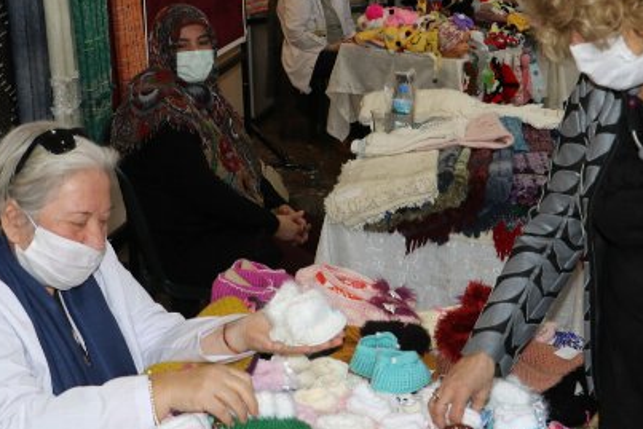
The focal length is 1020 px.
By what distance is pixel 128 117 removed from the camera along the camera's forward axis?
3740 millimetres

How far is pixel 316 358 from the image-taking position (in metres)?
2.22

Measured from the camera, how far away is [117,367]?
221 cm

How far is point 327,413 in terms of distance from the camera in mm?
1988

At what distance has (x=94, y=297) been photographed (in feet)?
7.21

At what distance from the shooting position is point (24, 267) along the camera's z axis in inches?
77.9

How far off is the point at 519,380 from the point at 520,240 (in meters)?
0.31

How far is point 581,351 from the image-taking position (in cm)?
232

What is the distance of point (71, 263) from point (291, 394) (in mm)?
500

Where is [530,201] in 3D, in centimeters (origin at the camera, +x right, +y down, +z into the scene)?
(72, -4, 347)

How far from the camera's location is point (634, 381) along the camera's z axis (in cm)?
193

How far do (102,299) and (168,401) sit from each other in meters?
0.53

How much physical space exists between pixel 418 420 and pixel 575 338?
72 centimetres

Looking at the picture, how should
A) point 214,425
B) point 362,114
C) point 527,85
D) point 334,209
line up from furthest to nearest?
point 527,85 > point 362,114 > point 334,209 > point 214,425

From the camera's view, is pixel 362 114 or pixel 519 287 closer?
pixel 519 287

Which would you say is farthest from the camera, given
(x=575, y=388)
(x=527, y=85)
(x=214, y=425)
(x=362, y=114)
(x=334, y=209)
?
(x=527, y=85)

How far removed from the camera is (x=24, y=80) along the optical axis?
353 cm

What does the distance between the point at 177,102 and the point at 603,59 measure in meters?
2.29

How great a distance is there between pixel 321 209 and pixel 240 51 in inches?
60.7

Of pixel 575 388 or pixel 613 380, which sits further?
pixel 575 388

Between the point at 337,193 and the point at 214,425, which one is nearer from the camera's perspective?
the point at 214,425

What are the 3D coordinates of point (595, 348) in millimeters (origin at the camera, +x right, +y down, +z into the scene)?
(546, 267, 2000)

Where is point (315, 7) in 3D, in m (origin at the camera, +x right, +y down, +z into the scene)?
(-0.04, -1.51, 7.42)
